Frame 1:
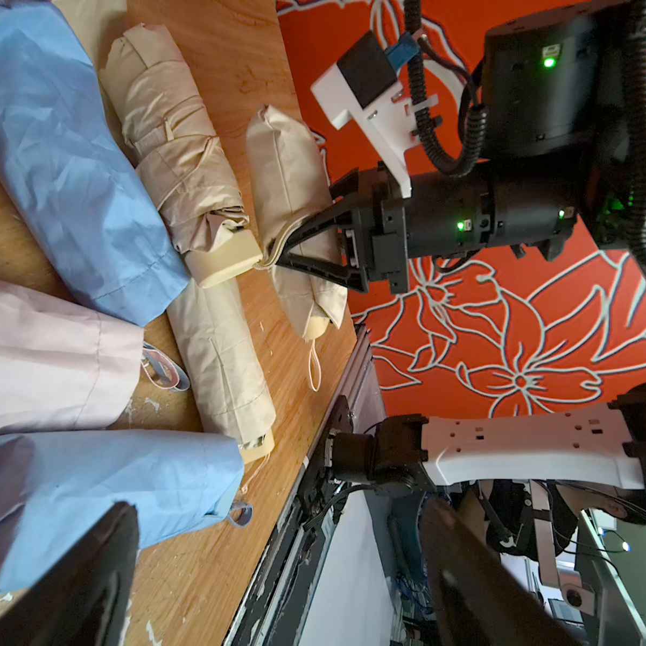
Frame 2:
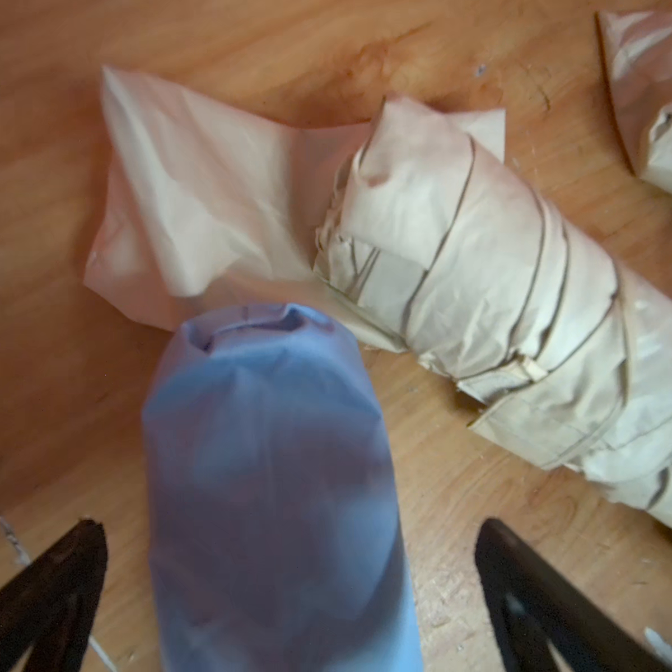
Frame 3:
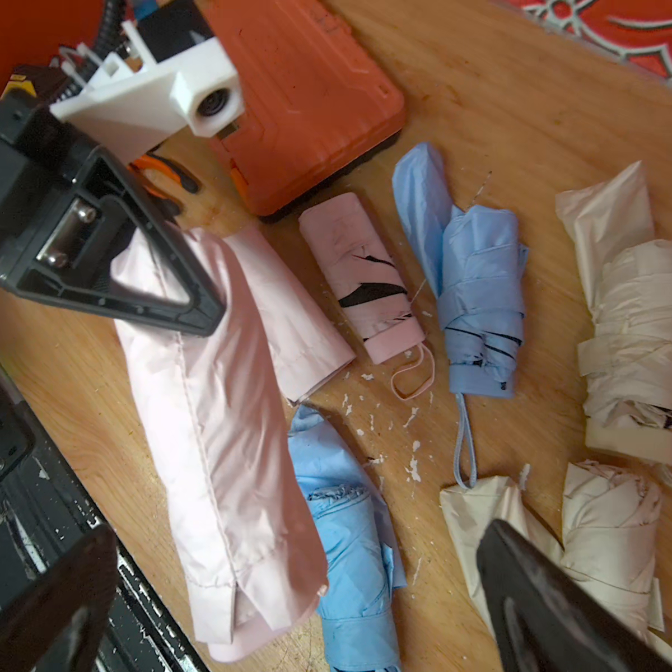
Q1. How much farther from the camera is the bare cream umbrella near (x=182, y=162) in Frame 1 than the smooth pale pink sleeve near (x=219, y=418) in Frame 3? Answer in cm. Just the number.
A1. 11

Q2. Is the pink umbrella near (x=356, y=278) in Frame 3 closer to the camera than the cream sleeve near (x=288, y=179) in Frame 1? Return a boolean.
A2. False

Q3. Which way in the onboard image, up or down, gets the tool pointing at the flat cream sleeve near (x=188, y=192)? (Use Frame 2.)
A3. up

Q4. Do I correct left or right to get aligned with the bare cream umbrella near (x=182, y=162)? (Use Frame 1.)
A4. left

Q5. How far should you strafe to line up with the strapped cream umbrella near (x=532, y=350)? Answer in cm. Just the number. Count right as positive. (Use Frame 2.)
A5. +7

